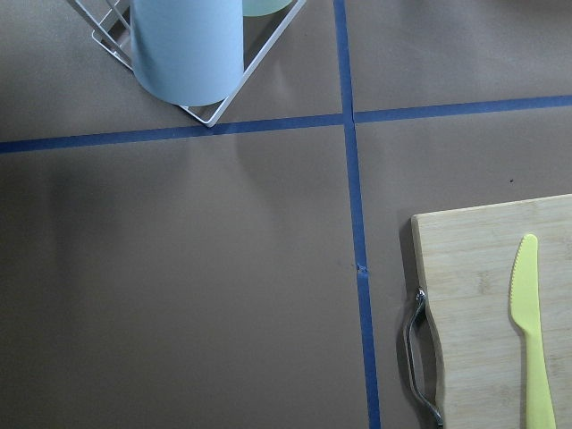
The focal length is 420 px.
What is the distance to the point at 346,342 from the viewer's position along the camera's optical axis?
35.5 centimetres

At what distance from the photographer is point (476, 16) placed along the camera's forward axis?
1.206ft

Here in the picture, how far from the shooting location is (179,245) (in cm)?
36.1

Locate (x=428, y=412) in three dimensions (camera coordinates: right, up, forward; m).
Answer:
(0.120, -0.165, 0.351)

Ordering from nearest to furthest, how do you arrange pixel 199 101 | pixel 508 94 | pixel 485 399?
pixel 199 101, pixel 485 399, pixel 508 94

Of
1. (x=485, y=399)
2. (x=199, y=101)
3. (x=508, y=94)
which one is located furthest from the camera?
(x=508, y=94)

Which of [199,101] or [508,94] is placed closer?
[199,101]

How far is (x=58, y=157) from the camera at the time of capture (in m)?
0.365

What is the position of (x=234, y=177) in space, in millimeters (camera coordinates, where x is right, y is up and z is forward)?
(-45, 35, 364)

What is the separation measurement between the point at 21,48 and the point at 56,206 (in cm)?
14.7

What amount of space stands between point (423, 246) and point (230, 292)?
168mm

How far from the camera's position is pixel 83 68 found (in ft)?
1.214

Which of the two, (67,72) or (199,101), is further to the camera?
(67,72)

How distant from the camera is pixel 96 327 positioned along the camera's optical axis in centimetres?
35.7

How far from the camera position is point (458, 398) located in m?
0.341

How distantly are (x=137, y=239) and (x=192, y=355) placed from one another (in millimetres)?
110

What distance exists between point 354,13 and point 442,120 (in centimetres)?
12.3

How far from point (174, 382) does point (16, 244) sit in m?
0.182

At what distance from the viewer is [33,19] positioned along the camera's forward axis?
373mm

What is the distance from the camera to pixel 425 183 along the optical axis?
1.184 ft

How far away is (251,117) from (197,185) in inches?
3.02

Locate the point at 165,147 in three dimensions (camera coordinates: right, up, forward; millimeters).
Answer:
(-106, 61, 366)
